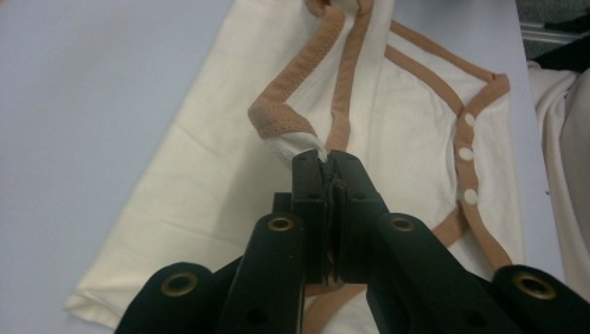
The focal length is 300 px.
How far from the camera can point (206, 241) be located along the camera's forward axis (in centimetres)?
17.3

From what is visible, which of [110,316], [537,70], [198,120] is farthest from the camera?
[537,70]

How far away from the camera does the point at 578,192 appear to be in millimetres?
198

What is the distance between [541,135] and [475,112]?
0.085 m

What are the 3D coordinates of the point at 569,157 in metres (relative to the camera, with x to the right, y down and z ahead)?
(0.196, -0.007, 0.214)

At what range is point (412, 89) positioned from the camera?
214mm

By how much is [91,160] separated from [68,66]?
11.0 cm

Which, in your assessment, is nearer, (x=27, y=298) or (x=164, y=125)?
(x=27, y=298)

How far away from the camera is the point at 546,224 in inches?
6.45

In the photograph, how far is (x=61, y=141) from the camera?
0.716 ft

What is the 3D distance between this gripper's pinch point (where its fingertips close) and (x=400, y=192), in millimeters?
83

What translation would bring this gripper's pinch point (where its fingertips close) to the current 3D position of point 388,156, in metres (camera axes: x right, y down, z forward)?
(0.049, -0.014, 0.076)

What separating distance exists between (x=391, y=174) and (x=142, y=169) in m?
0.162

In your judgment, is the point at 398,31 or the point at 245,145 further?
the point at 398,31

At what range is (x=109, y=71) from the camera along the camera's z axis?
250 mm

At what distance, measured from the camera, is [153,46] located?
26.0cm

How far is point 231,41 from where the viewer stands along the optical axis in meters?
0.255

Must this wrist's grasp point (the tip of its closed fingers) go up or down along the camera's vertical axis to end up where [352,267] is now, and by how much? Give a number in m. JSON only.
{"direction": "down", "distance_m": 0.019}

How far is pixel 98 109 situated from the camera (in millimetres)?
231

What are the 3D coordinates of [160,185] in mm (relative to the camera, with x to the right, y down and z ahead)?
(-86, 12, 193)

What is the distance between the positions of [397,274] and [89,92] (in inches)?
10.65

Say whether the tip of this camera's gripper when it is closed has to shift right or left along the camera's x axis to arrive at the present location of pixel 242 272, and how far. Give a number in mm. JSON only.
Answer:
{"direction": "left", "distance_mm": 20}

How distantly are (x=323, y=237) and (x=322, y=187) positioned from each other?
0.015 m

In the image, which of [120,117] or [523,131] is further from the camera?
[120,117]

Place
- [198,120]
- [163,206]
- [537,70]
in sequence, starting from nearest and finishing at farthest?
1. [163,206]
2. [198,120]
3. [537,70]

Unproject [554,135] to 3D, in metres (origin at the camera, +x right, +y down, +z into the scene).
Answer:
(0.196, -0.024, 0.227)

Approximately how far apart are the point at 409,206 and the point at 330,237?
0.104 meters
